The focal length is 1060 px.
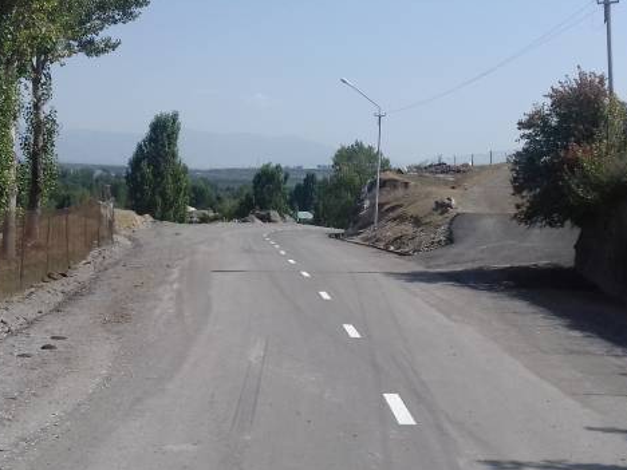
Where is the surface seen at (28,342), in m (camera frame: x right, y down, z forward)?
(-4.19, 1.58, 15.54)

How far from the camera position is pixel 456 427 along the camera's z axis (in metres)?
9.99

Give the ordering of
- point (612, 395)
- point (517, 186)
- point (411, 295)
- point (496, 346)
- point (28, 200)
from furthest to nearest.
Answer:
1. point (28, 200)
2. point (517, 186)
3. point (411, 295)
4. point (496, 346)
5. point (612, 395)

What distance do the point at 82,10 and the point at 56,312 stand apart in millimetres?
18860

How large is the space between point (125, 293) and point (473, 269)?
11.9 m

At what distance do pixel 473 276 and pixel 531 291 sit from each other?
4.32 metres

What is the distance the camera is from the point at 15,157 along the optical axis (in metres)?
27.9

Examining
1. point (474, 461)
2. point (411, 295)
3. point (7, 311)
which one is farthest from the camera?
point (411, 295)

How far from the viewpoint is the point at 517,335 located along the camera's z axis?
677 inches

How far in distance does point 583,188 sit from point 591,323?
689 cm

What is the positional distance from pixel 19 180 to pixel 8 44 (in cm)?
645

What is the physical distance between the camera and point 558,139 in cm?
2814

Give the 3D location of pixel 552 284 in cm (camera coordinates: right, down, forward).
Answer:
(591, 123, 2623)

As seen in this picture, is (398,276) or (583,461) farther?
(398,276)

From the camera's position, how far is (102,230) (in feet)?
136

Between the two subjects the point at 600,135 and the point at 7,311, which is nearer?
the point at 7,311

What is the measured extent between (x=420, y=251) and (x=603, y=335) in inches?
1059

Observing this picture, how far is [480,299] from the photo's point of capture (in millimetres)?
23036

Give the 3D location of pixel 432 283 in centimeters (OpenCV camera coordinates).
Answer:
(305, 124, 2728)

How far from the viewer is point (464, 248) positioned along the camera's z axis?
40.5 metres

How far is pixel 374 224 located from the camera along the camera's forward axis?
200 ft

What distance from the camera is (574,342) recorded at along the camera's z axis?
16410 millimetres

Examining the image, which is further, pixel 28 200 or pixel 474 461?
pixel 28 200
